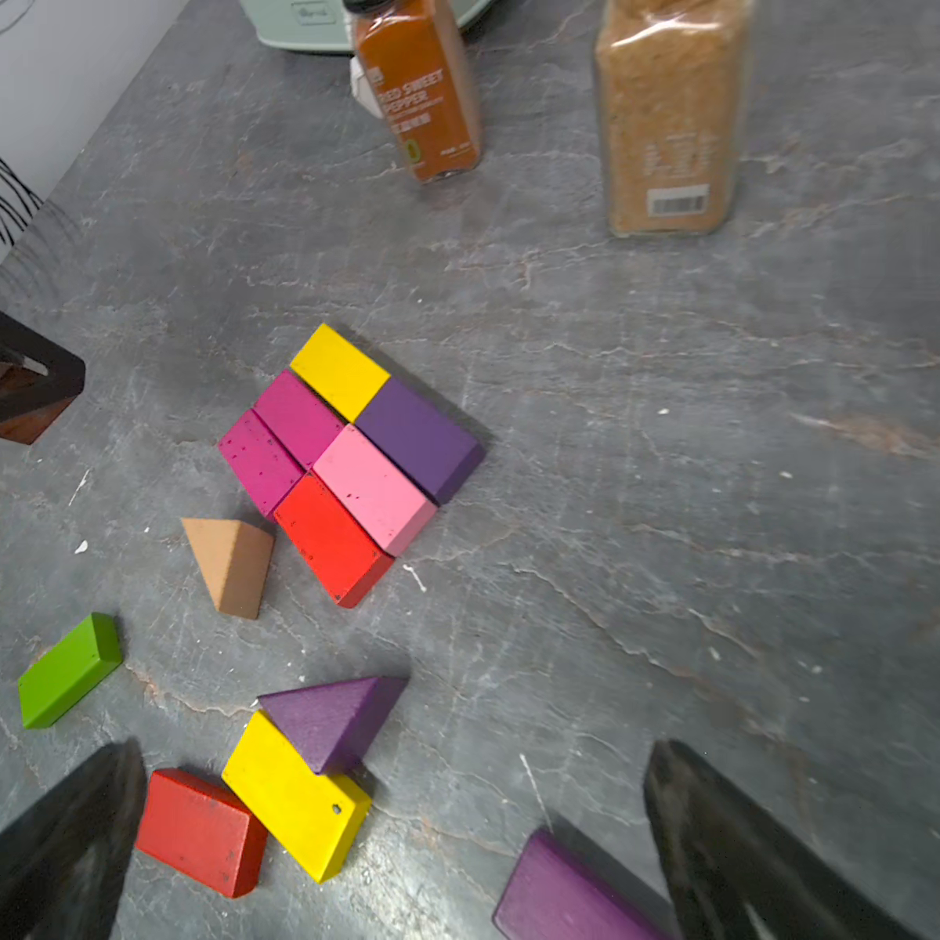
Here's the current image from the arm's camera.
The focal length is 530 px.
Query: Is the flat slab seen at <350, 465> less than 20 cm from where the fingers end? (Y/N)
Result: Y
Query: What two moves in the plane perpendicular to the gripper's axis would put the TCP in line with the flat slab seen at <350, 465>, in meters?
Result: 0.023 left, then 0.025 down
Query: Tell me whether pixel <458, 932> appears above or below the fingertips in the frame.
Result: below
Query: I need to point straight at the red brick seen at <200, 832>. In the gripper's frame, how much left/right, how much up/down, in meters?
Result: 0.084 left, then 0.141 down
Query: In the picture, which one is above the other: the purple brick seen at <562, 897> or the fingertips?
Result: the fingertips
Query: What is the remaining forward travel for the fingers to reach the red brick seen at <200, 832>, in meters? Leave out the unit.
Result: 0.072
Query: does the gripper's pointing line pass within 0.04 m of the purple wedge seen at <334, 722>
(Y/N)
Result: N
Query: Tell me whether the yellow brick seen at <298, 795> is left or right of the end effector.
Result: left
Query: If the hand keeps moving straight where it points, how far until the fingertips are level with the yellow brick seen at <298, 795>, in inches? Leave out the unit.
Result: 2.8
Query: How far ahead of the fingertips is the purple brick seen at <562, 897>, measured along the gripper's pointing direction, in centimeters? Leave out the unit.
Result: 2.9
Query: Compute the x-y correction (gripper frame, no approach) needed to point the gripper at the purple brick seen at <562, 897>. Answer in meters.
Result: 0.052 right, then 0.097 down
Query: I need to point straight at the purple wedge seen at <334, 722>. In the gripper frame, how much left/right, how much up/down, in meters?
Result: 0.024 left, then 0.082 down
